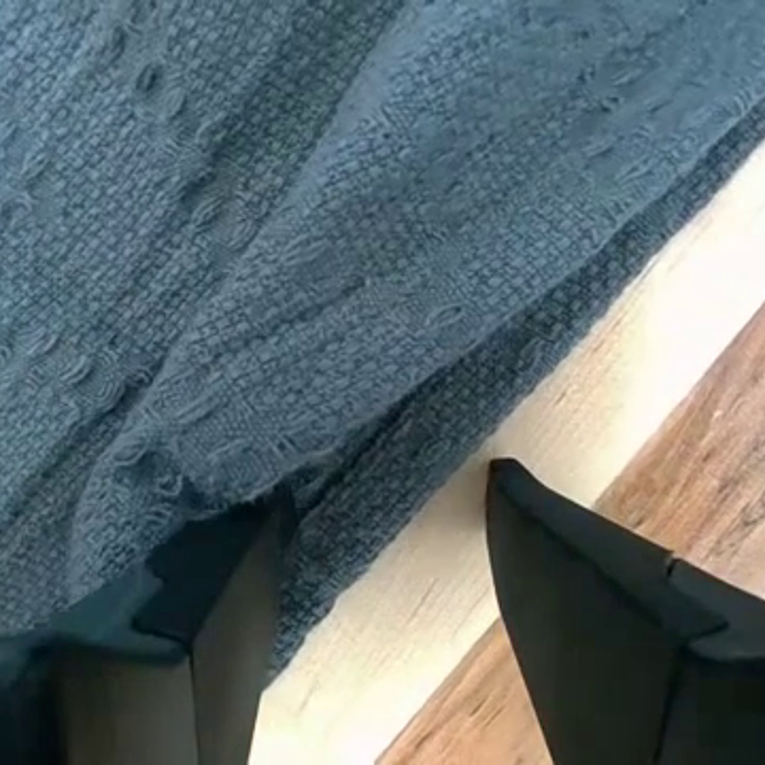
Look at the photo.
> Horizontal alignment with the cloth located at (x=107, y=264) requires moving which way, left or right? Tell me briefly.
Confirmed: left.
> Is it an upward or downward move in the gripper's image to point at the cloth? Answer in a sentence.
Move up in the image.
> What distance is the cloth from the camera at? In inches, please. Answer in a sentence.
The depth is 3.9 in.
